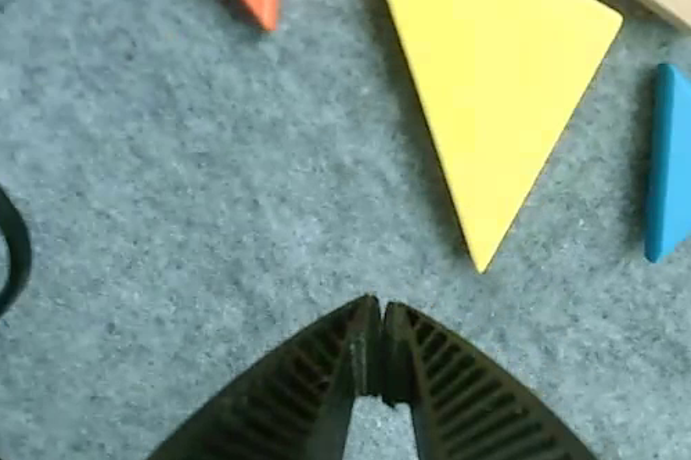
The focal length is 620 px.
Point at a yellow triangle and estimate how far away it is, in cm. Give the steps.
Pixel: (506, 45)
Endpoints: (410, 69), (602, 5)
Size in pixels = √((602 − 410)² + (69 − 5)²) = 202 px
Real size ≈ 4.4 cm
Depth = focal length × real size / size in pixels = 620 × 4.4 / 202 = 13.5 cm
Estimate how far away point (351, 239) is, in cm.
15.7
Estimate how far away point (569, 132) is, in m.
0.152
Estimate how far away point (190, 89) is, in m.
0.145
